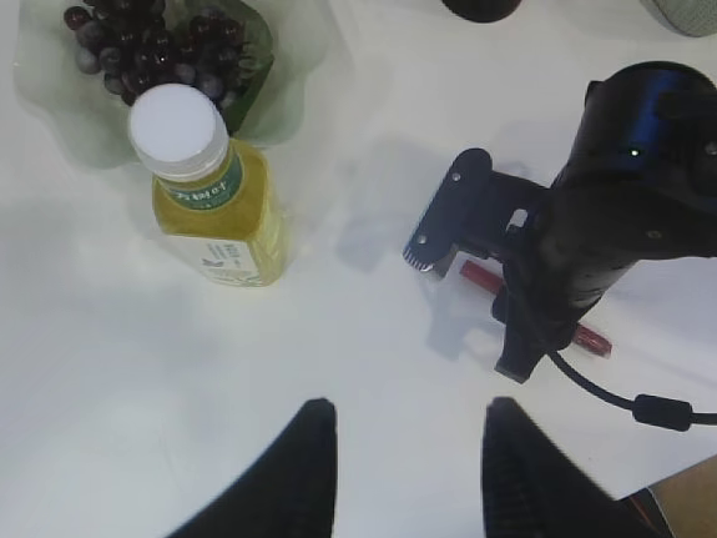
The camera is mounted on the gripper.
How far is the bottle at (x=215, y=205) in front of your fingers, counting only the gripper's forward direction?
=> 21.1 centimeters
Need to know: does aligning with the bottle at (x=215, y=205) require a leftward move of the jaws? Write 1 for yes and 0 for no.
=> 1
